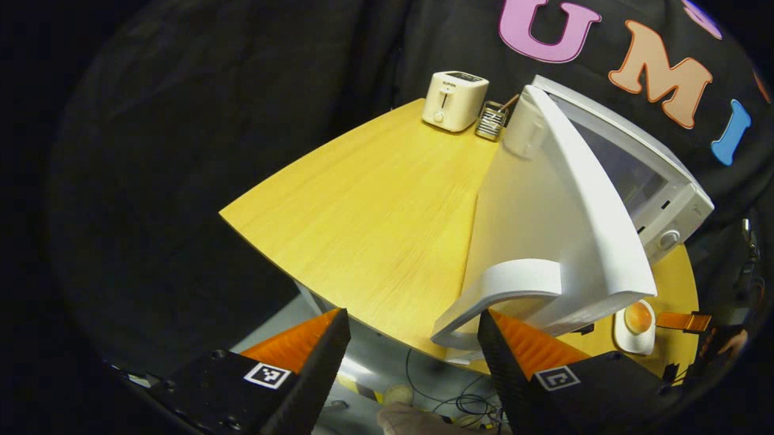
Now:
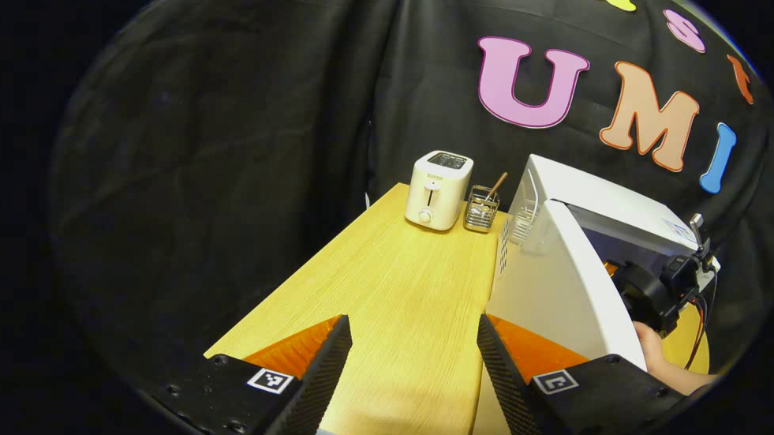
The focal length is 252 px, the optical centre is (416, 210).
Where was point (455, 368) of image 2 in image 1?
[438, 229]
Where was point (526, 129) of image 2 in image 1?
[541, 63]
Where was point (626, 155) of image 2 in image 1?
[635, 100]
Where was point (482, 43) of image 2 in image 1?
out of view
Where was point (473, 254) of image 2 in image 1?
[479, 155]
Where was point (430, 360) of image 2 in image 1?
[417, 218]
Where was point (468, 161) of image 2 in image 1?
[484, 80]
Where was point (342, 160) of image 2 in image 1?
[371, 77]
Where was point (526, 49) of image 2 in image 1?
[543, 0]
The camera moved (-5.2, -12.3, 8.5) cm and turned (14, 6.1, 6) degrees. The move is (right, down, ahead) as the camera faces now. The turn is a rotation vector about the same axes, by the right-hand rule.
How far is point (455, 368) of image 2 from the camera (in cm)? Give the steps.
In image 1: (438, 229)
Lens distortion: too large to triangulate
Depth ≈ 27.9 cm
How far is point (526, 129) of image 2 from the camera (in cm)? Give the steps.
In image 1: (541, 63)
Lens distortion: too large to triangulate
Depth ≈ 64.1 cm
